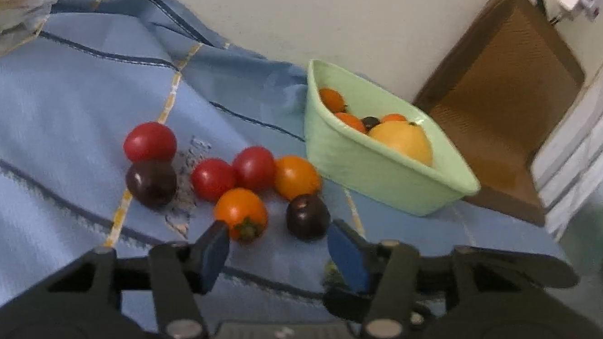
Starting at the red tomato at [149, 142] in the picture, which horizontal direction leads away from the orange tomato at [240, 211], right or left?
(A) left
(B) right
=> (A) left
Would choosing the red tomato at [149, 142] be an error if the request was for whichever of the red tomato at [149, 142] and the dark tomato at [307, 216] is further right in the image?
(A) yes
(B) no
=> (A) yes
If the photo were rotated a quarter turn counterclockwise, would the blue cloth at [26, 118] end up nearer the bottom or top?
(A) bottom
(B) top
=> (A) bottom
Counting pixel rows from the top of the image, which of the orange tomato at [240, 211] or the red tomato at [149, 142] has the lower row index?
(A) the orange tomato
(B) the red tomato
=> (B) the red tomato
